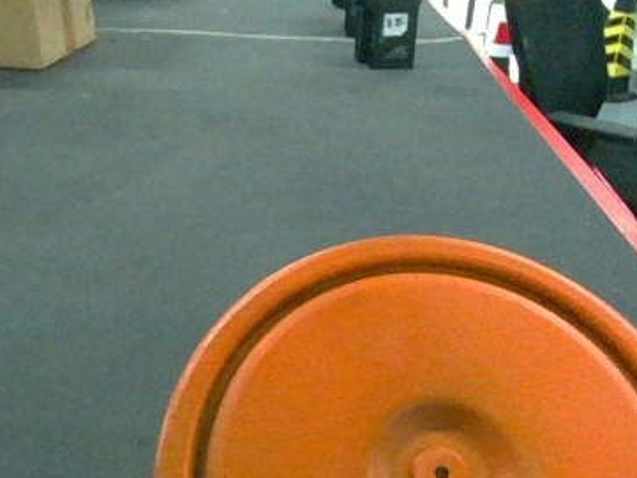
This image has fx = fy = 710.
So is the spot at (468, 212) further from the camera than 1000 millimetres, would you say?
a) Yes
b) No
b
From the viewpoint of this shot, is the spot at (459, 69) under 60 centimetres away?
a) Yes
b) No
b
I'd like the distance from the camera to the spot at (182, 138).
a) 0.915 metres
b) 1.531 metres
a
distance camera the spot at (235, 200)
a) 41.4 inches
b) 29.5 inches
b
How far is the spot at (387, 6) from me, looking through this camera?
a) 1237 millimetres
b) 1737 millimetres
a
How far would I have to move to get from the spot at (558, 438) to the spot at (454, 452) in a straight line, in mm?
10 millimetres
